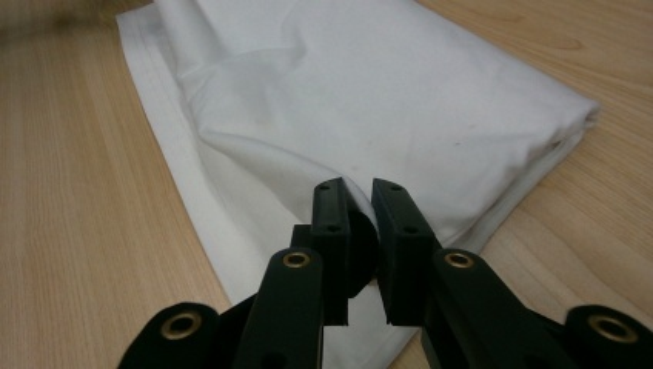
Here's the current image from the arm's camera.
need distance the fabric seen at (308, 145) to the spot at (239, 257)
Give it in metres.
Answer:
0.066 metres
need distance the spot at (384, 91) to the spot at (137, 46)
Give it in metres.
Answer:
0.229 metres
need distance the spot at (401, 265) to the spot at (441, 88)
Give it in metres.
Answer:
0.131 metres
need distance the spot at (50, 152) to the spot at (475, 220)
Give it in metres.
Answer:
0.271 metres
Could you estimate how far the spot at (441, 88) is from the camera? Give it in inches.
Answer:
6.9 inches
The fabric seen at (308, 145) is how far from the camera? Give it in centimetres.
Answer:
17.7 centimetres
